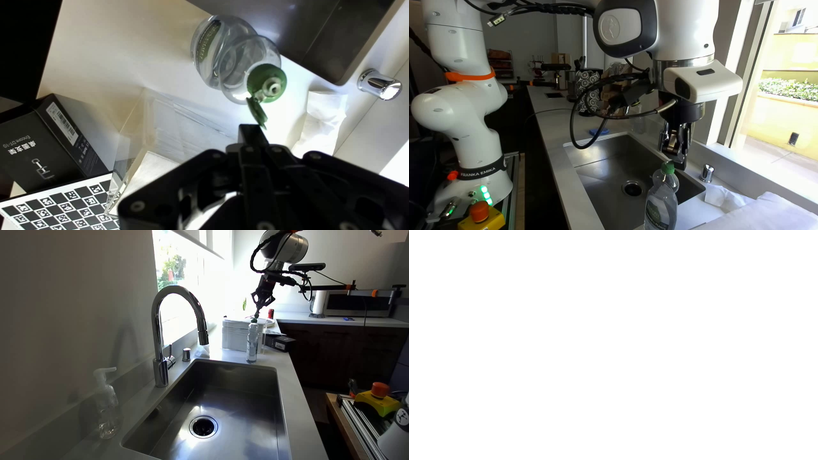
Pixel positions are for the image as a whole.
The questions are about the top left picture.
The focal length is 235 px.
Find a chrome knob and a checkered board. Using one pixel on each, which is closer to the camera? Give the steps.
Chrome knob: pixel (378, 85), depth ≈ 43.4 cm
Checkered board: pixel (63, 204), depth ≈ 34.8 cm
Comparison: 34.8 < 43.4
Closer: checkered board
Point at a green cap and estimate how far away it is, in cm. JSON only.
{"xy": [265, 80], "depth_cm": 17.6}
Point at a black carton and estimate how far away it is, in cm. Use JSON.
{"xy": [48, 143], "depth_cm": 31.7}
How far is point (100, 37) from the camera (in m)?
0.336
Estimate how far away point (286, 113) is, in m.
0.461
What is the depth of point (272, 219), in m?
0.071
